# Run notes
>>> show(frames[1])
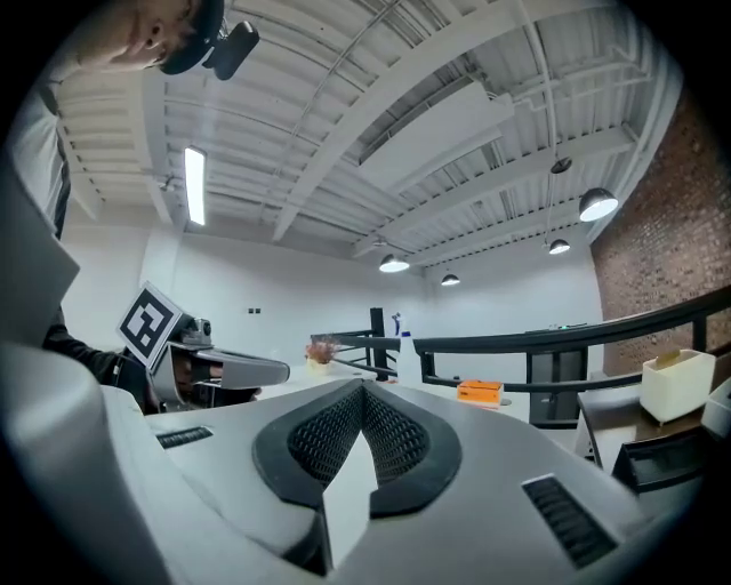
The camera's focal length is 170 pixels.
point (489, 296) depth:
4.48 m
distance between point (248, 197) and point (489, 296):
6.24 m
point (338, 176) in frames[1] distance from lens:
2.22 m
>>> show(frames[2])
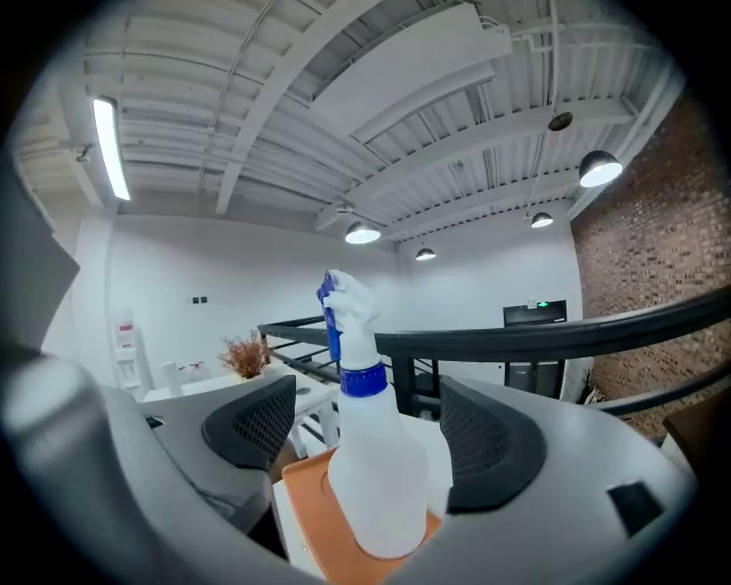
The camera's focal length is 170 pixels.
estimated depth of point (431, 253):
3.90 m
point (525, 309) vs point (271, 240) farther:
Point (525, 309)
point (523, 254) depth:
3.47 m
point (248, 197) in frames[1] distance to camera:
2.36 m
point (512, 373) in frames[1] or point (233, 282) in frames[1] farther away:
Point (512, 373) in frames[1]
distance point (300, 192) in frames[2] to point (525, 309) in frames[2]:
5.91 m
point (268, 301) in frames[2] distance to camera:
2.98 m
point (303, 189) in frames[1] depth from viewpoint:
2.13 m
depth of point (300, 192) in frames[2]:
2.73 m
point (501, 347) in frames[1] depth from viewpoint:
0.65 m
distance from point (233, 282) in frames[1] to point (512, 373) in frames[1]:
7.47 m
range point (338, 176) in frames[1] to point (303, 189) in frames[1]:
0.54 m
